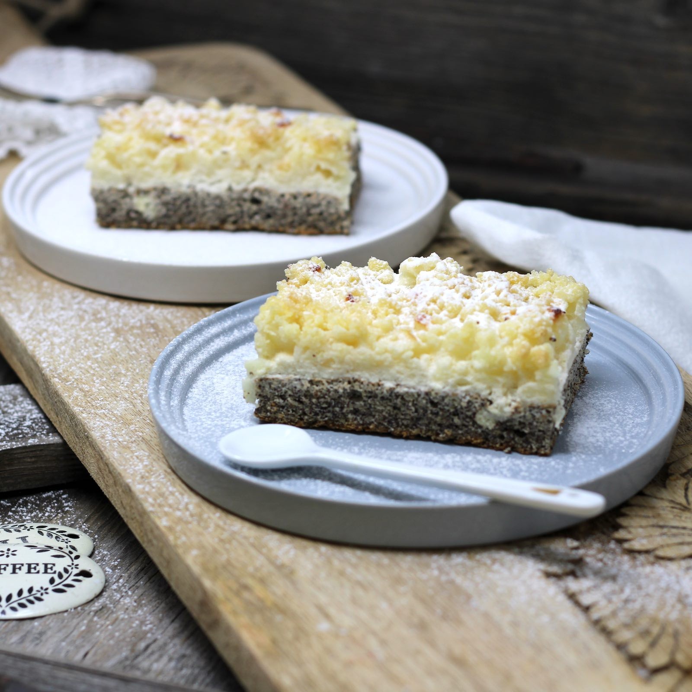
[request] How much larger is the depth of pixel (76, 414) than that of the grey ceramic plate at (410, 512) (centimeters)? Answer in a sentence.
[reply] That's about 7.9 cm.
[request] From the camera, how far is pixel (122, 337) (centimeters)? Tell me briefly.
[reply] Roughly 55.7 cm from the viewpoint.
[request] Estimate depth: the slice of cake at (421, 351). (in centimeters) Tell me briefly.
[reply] Close to 45.6 cm.
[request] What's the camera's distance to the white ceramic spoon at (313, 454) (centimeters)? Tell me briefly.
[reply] Looks like 43.8 cm.
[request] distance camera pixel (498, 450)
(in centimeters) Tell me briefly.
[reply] 45.8 cm, roughly.
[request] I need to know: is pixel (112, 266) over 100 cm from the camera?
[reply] No.
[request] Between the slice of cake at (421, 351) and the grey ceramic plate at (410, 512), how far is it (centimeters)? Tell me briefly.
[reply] Estimated: 6.2 cm.
